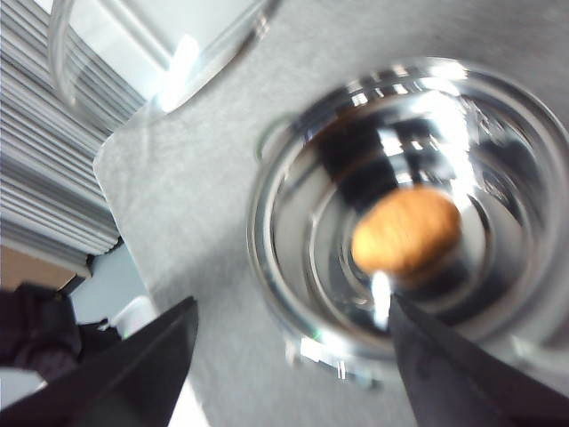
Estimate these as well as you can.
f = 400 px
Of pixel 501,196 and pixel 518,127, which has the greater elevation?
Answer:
pixel 518,127
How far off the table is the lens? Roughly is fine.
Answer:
40 cm
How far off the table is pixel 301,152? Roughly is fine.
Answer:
12 cm
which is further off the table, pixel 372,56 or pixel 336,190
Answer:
pixel 336,190
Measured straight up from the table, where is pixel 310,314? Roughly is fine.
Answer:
12 cm
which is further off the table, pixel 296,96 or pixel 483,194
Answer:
pixel 483,194
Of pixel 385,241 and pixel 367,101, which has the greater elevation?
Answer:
pixel 367,101
